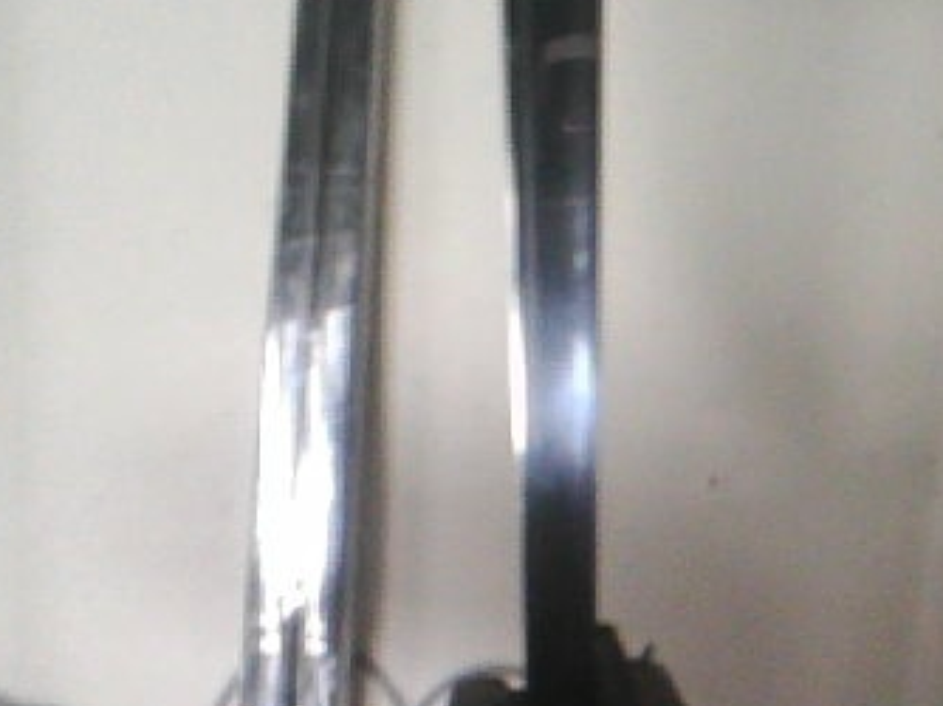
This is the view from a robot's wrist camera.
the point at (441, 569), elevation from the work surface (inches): 0.0
